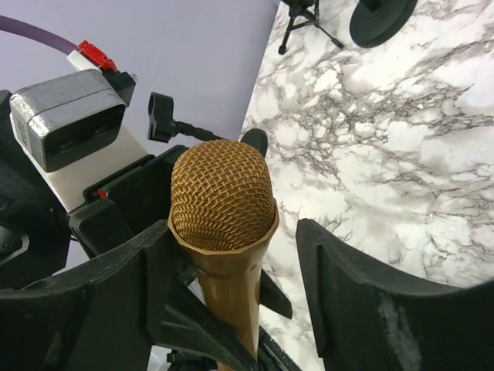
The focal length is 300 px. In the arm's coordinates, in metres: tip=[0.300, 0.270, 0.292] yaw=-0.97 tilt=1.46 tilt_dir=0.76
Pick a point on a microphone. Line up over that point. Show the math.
Microphone: pixel (224, 219)
Where the gripper would land: (478, 285)
Gap right in the picture ≈ 0.024 m, ignoring height (the point only appears left of the landing spot because of the viewpoint)
Gap up in the picture ≈ -0.009 m, ignoring height (the point only appears above the landing spot because of the viewpoint)
Picture right, in the arm's axes = (cos(yaw), sin(yaw)) = (cos(-0.97), sin(-0.97)) = (0.565, -0.825)
Picture up, in the arm's axes = (-sin(yaw), cos(yaw)) = (0.825, 0.565)
Move = gap right × picture right + gap up × picture up = 0.024 × (0.565, -0.825) + (-0.009) × (0.825, 0.565) = (0.006, -0.025) m
Goal = tip + move = (0.300, 0.270) + (0.006, -0.025) = (0.306, 0.245) m
Distance to move = √(0.006² + (-0.025)²) = 0.026 m
Already lined up (within 0.02 m)? 0.026 ≥ 0.02, so no
